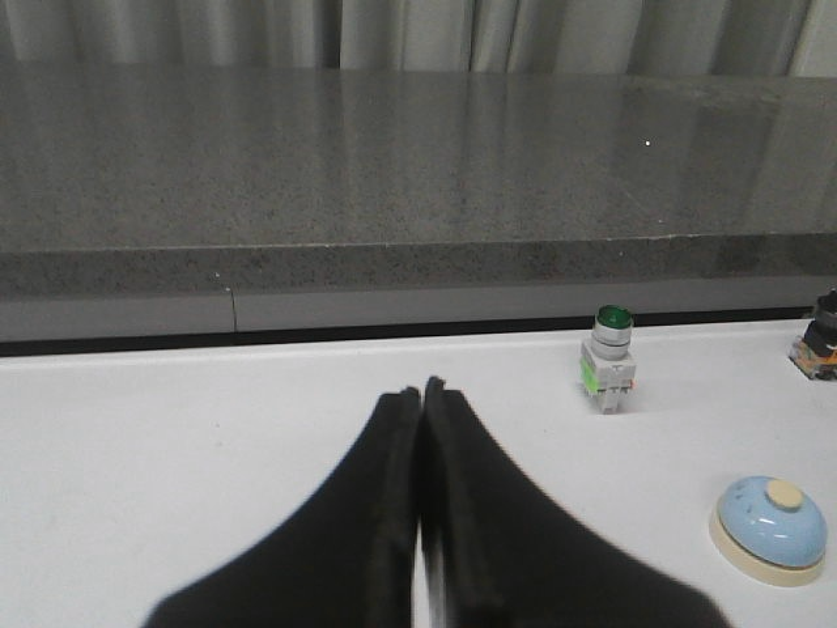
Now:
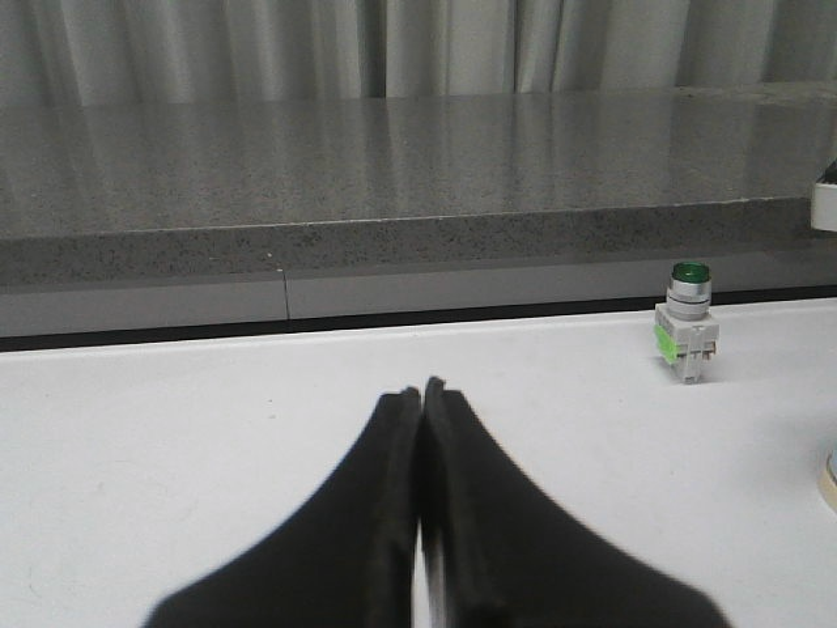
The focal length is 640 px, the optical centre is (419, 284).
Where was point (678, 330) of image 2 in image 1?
[599, 369]
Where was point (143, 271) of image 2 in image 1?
[89, 287]
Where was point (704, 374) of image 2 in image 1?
[621, 405]
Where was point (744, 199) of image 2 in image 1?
[671, 235]
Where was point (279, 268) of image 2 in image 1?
[227, 287]
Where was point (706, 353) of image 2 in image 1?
[624, 389]
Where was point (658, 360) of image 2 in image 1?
[581, 387]
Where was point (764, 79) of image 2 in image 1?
[711, 69]
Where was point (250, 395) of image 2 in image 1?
[197, 417]
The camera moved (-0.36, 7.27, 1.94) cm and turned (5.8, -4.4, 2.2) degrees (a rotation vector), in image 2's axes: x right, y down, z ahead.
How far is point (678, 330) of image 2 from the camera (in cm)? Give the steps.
Same point in image 1: (599, 369)
Lens distortion: small
With the camera's turn undone = (599, 369) rotated by (-5.8, 4.4, -2.2) degrees = (662, 431)
Shift in y = 431 − 330 = 101 px
Pixels from centre = 431 − 284 = 147 px
Depth = (focal length × move down − pixels from centre × move ahead) / shift = (640 × 7.27 − 147 × 1.94) / 101 = (4652.8 − 285.18) / 101 = 4367.62 / 101 = 43.2 cm
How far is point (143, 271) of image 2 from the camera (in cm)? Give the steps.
Same point in image 1: (89, 287)
Lens distortion: small
With the camera's turn undone = (89, 287) rotated by (-5.8, 4.4, -2.2) degrees = (149, 362)
Shift in y = 362 − 271 = 91 px
Pixels from centre = 362 − 284 = 78 px
Depth = (focal length × move down − pixels from centre × move ahead) / shift = (640 × 7.27 − 78 × 1.94) / 91 = (4652.8 − 151.32) / 91 = 4501.48 / 91 = 49.5 cm
